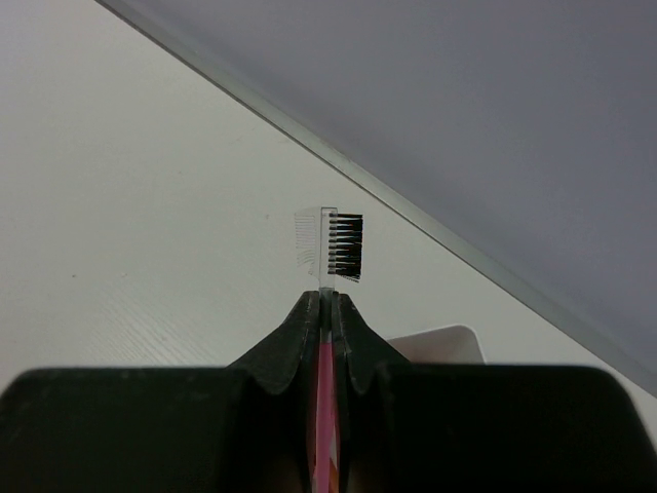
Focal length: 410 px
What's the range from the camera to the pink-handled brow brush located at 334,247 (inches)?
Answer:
5.6 in
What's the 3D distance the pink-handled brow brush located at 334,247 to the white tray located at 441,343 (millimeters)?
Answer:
103 mm
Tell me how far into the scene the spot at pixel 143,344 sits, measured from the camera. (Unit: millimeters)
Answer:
302 mm
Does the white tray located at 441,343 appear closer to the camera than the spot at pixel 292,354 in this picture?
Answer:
Nope
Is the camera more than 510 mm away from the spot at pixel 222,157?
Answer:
Nope
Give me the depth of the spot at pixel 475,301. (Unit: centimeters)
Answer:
35.9 cm
